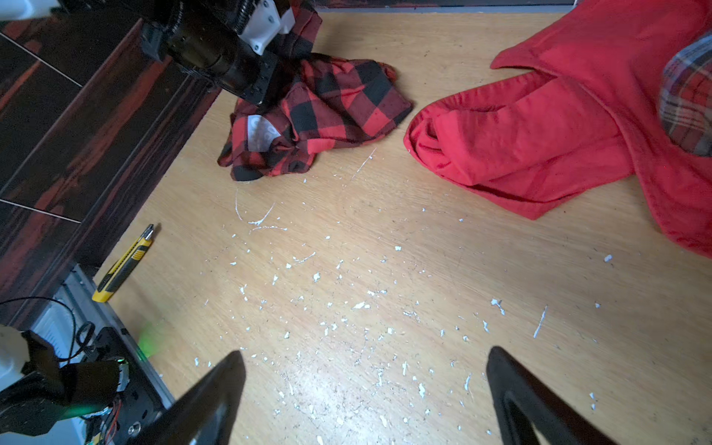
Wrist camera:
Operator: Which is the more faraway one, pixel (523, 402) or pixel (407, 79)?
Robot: pixel (407, 79)
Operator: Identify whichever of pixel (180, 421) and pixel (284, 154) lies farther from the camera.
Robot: pixel (284, 154)
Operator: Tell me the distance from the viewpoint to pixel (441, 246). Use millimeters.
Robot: ~293mm
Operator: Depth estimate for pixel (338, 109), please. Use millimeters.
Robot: ~383mm
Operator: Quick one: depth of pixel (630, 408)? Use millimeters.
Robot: ~201mm
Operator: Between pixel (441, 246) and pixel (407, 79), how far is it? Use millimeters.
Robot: ~263mm
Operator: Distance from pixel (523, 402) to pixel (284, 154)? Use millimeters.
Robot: ~397mm
